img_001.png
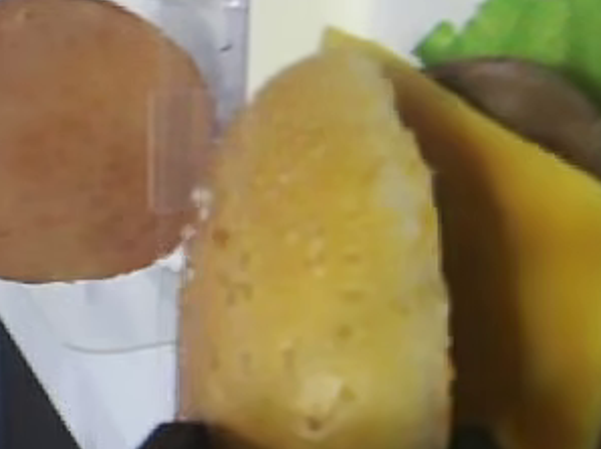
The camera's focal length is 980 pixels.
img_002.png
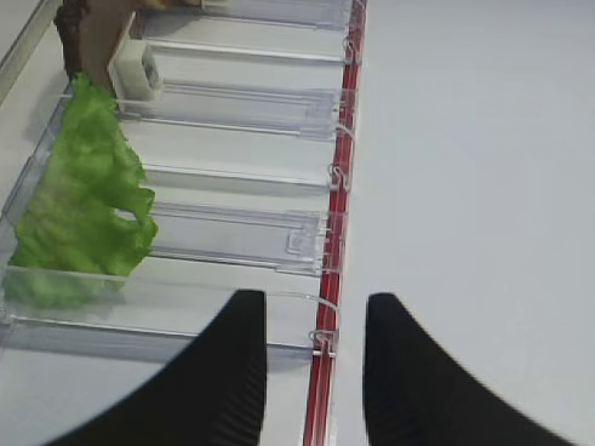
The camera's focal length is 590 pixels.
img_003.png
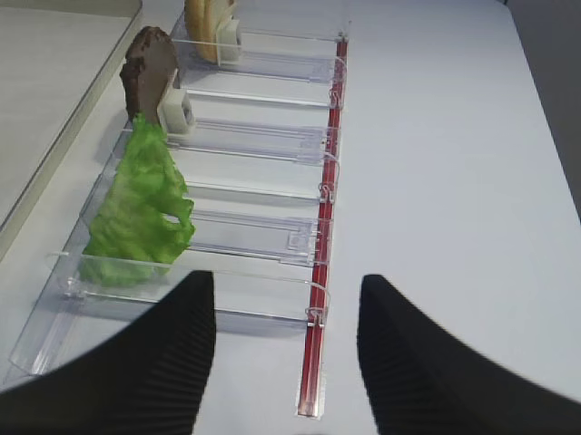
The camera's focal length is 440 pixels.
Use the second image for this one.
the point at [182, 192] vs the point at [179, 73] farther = point at [179, 73]
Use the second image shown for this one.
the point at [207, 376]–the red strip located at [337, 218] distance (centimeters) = 26.4
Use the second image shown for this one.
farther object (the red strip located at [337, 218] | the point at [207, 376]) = red strip located at [337, 218]
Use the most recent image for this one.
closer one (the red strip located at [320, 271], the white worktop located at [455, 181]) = red strip
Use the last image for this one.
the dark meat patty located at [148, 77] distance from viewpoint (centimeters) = 33.2
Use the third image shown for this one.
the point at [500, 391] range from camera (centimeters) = 6.5
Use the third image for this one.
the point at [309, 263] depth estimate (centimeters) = 32.4
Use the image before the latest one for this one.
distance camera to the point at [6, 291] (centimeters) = 30.9
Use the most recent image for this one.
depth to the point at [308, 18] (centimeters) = 52.3
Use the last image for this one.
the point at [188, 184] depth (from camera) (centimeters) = 36.6
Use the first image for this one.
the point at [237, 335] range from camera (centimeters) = 11.2
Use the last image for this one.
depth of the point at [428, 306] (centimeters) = 30.7
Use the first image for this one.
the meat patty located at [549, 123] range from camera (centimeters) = 13.5
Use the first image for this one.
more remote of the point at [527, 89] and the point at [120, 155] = point at [120, 155]
